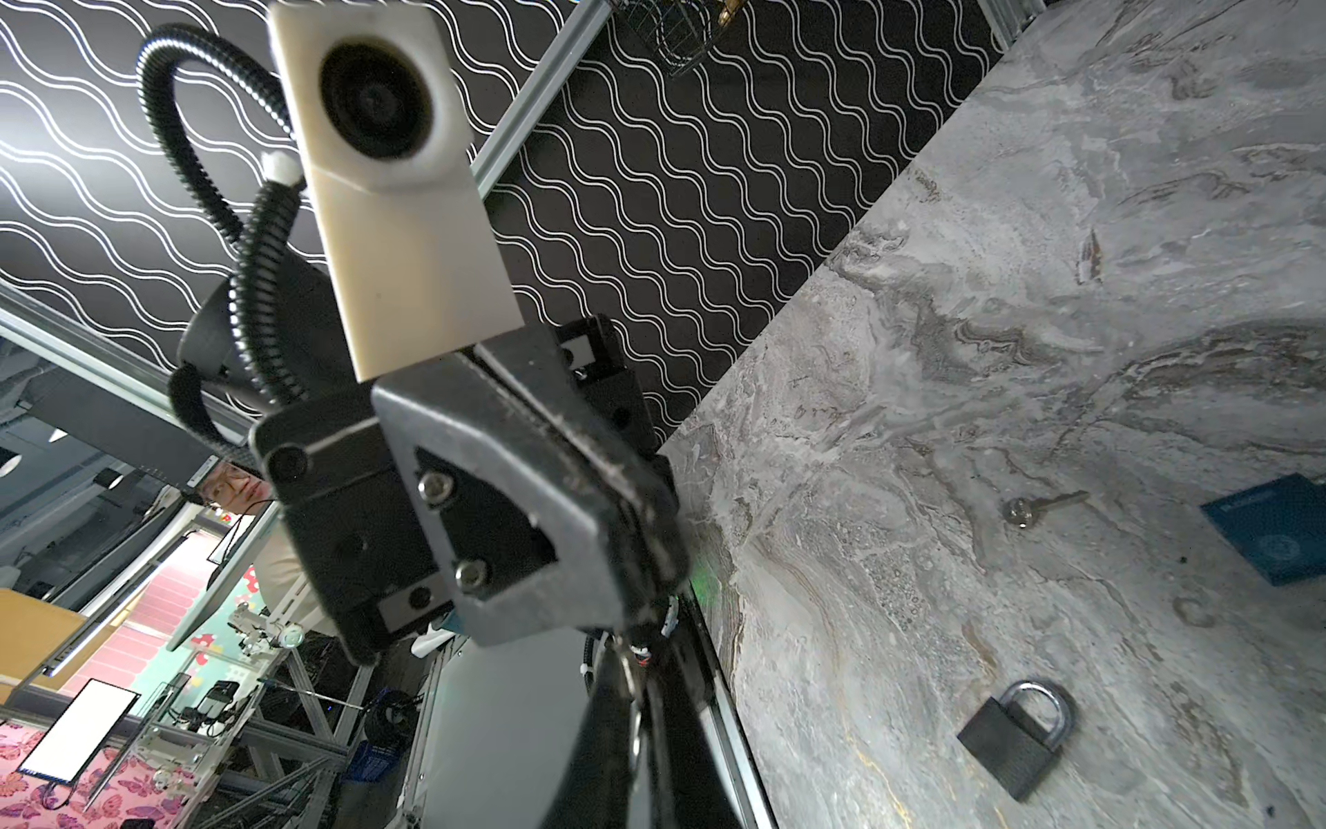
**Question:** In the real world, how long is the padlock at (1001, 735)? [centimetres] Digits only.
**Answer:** 5.3

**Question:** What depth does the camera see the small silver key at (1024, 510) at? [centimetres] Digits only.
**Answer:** 28.6

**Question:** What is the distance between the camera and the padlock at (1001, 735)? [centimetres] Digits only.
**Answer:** 23.5

